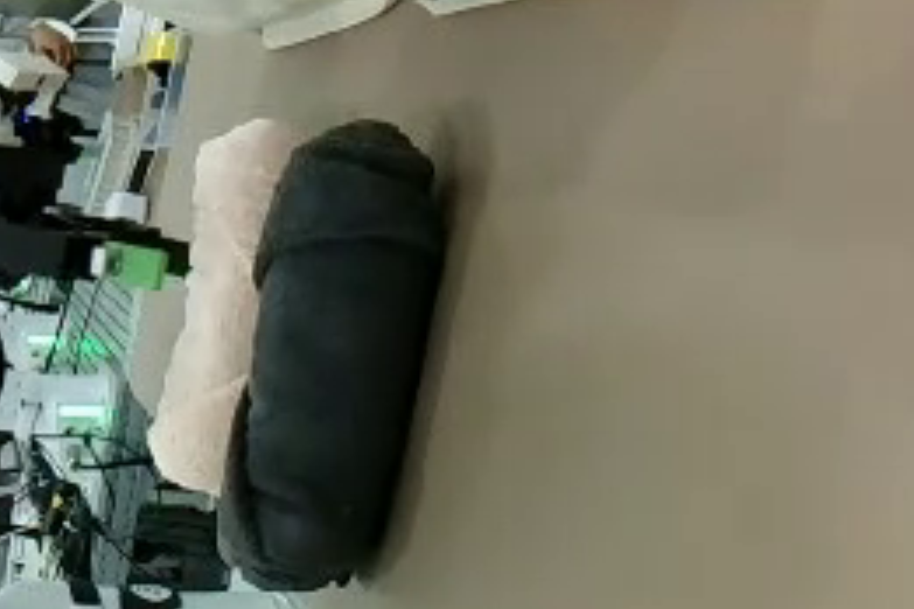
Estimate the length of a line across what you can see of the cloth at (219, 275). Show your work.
Actual size ≈ 21.4 cm
Edges: (173, 482), (255, 120)
Apparent size = √((255 − 173)² + (482 − 120)²) = 371 px
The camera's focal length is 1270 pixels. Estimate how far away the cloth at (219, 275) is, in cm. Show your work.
Distance = focal length × actual size / apparent size = 1270 × 21.4 / 371 = 73.3 cm
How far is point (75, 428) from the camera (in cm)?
228.6
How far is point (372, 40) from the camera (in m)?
0.702
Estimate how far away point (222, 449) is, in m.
0.721
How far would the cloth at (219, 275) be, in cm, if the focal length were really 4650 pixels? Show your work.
Distance = focal length × actual size / apparent size = 4650 × 21.4 / 371 = 268.2 cm
